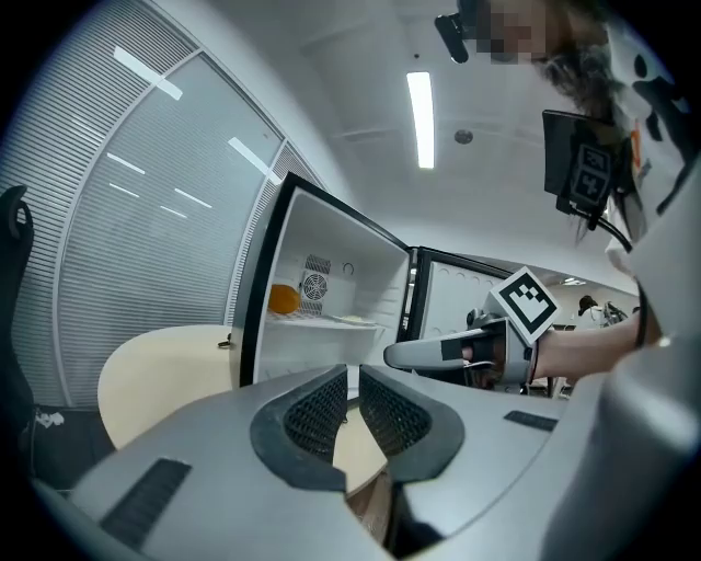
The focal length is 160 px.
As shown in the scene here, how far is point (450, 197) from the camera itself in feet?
8.232

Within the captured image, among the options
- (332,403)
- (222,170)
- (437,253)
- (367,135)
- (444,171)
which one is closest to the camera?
(332,403)

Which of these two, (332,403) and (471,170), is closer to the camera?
(332,403)

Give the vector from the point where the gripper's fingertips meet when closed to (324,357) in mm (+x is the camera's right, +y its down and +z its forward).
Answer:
(-99, 206, 416)

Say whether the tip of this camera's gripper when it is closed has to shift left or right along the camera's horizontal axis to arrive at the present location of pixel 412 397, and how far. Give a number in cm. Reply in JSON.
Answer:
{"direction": "right", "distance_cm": 1.9}

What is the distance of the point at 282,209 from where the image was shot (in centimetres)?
24.3

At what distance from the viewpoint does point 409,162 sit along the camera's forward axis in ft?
7.711

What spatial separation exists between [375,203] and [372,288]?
2993 mm

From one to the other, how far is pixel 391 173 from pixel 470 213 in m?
1.576

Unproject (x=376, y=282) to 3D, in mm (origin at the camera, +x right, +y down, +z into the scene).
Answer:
(82, 3, 550)

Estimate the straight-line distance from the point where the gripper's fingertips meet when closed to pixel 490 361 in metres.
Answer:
0.126

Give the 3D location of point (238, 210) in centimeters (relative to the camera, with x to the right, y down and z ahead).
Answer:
(-84.5, -52.5, 103.7)

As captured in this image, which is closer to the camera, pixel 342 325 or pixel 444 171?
pixel 342 325

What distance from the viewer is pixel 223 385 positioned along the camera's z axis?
32.1 cm

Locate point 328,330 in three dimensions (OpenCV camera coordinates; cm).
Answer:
(-8.0, 16.6, 54.1)

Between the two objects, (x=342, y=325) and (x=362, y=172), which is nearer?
(x=342, y=325)

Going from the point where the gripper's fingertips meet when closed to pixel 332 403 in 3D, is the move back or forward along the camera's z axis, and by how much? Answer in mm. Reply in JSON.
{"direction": "back", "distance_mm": 28}

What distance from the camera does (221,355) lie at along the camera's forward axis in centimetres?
46.5

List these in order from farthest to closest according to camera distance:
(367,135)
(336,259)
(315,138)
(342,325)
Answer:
1. (367,135)
2. (315,138)
3. (336,259)
4. (342,325)

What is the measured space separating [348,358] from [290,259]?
0.390 metres

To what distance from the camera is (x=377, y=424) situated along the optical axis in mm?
81

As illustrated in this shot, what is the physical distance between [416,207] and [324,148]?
6.034 feet

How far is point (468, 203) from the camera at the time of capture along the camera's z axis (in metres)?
2.383

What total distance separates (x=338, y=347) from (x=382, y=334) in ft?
0.561

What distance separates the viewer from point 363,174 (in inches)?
111.14

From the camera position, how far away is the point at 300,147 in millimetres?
1455

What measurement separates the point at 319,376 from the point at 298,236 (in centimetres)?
42.1
